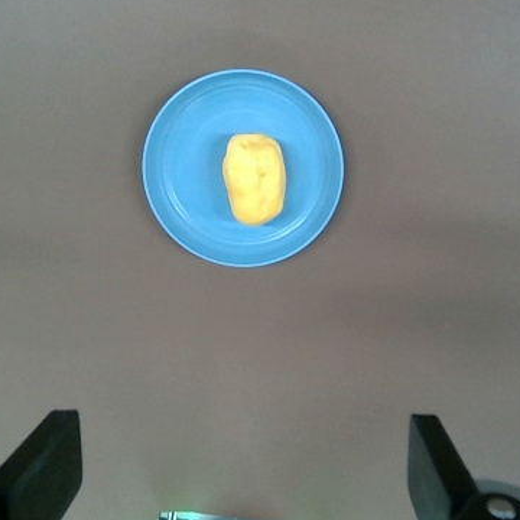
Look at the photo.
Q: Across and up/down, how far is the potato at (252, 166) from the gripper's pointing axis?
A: 1.9 cm to the left; 7.0 cm up
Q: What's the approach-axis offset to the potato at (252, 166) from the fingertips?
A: 37.8 cm
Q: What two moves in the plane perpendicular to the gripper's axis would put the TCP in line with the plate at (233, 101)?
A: 3.9 cm to the left; 13.4 cm up
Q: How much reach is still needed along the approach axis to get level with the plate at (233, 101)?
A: 41.1 cm
